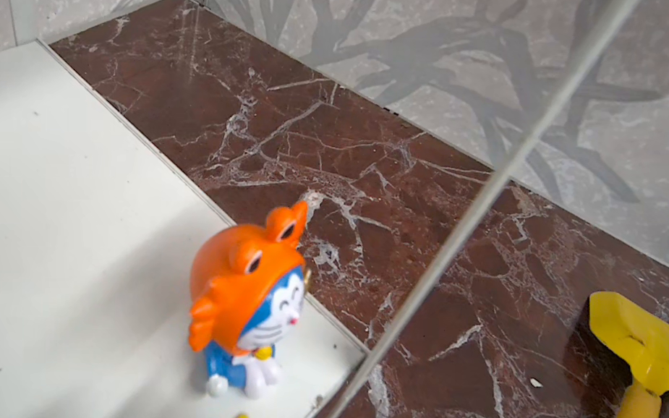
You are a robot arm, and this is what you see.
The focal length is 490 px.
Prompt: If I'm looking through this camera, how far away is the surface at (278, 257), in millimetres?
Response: 111 millimetres.

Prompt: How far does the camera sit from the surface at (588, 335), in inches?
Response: 16.9 inches.

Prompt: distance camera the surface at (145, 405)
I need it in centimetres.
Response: 12.1 centimetres.

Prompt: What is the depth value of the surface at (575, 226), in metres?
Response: 0.517 metres.

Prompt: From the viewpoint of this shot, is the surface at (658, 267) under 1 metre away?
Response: Yep.

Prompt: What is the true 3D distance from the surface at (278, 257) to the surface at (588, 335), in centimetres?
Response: 38.1 centimetres.

